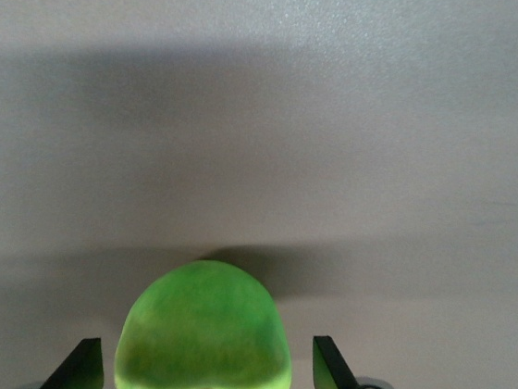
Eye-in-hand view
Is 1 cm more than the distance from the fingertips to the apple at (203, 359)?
No
